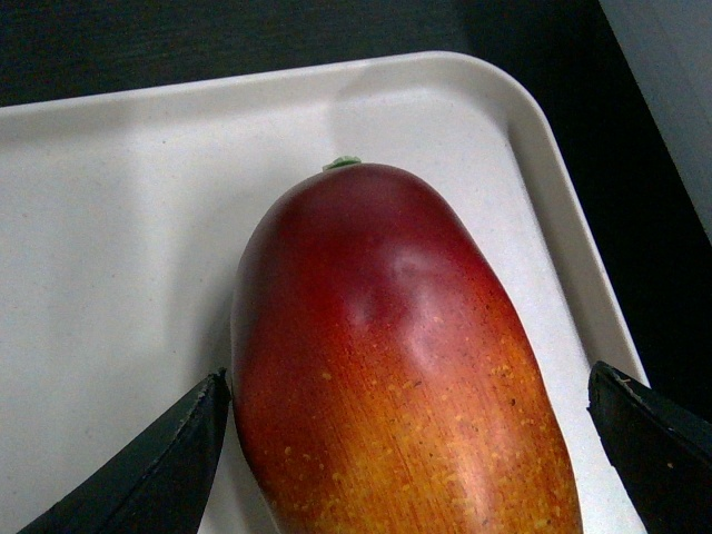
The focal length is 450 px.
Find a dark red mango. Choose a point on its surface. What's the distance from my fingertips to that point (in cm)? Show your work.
Where the fingertips would meet: pixel (405, 377), depth: about 10.0 cm
Dark red mango: pixel (394, 412), depth: about 7.1 cm
Ahead = object depth - fingertip depth = 7.1 - 10.0 = -2.9 cm
Right of the fingertips: about -0.4 cm
Down from the fingertips: about -0.1 cm
Total distance = sqrt(ahead^2 + right^2 + down^2) = sqrt((-2.9)^2 + (-0.4)^2 + (-0.1)^2) = 2.9 cm
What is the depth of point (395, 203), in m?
0.088
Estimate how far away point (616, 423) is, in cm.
8.9
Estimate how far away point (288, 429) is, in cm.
7.6
